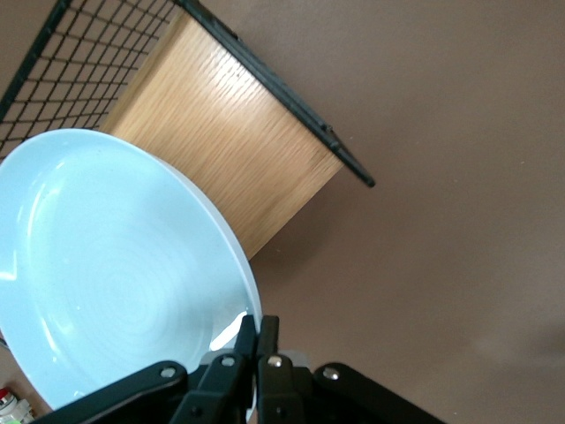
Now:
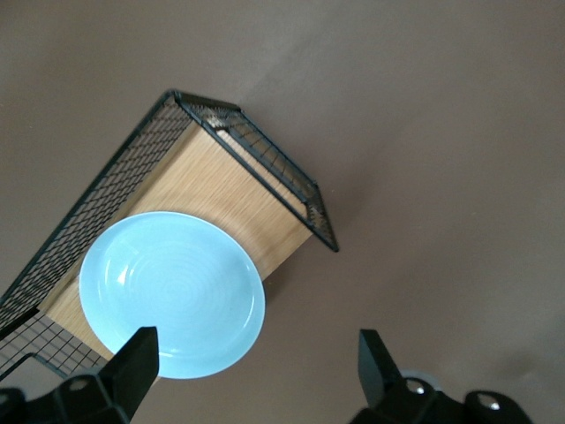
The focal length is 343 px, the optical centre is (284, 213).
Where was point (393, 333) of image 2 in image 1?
[420, 305]
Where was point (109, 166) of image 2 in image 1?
[31, 61]
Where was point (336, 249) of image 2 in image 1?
[370, 182]
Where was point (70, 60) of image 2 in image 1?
out of view
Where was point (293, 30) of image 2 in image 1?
out of view
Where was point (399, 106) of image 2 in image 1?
[434, 27]
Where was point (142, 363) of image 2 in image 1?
on the gripper
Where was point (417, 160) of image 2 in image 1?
[454, 97]
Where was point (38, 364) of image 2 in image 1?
hidden
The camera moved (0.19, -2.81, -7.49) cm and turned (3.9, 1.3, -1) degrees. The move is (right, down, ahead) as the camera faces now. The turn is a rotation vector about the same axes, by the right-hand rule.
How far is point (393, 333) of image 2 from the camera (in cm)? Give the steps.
Match in image 1: (420, 305)
Lens distortion: small
With the camera's turn undone = (420, 305) rotated by (-3.9, -1.3, 1) degrees = (412, 332)
Disparity in x = 412 - 393 = 19 px
Pixels from centre = 412 - 284 = 128 px
Depth = (focal length * move right - pixels from centre * move ahead) / disparity = (343 * 0.19 - 128 * (-7.49)) / 19 = (65.17 - (-958.72)) / 19 = 1023.89 / 19 = 53.9 cm
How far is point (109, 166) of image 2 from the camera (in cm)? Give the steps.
Match in image 1: (31, 61)
Lens distortion: small
With the camera's turn undone = (31, 61) rotated by (-3.9, -1.3, 1) degrees = (29, 82)
Disparity in y = 82 - 166 = -84 px
Pixels from centre = 82 - 213 = -131 px
Depth = (focal length * move down - pixels from centre * move ahead) / disparity = (343 * (-2.81) - (-131) * (-7.49)) / (-84) = (-963.83 - 981.19) / (-84) = -1945.02 / (-84) = 23.2 cm
